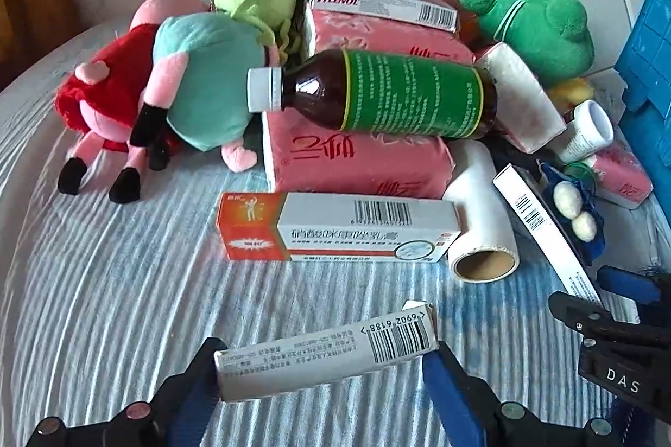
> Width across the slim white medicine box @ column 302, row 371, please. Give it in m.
0.016 m
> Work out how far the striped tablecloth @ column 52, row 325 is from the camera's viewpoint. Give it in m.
0.153 m
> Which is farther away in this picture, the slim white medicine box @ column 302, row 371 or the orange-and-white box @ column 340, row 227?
the orange-and-white box
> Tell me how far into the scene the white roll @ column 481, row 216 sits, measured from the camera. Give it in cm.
17.2 cm
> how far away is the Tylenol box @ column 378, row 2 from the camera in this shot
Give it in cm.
18.7 cm
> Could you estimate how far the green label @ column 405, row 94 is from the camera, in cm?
15.9 cm
